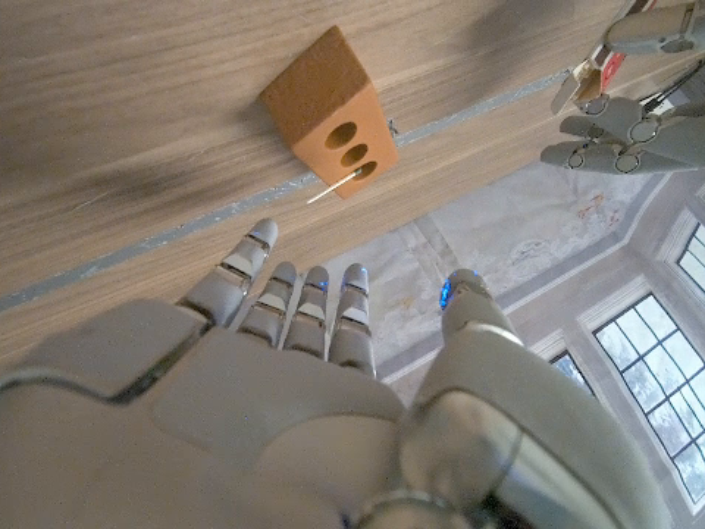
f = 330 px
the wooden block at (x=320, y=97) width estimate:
0.05 m
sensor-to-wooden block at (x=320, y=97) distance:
0.17 m
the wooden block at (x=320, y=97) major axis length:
0.10 m
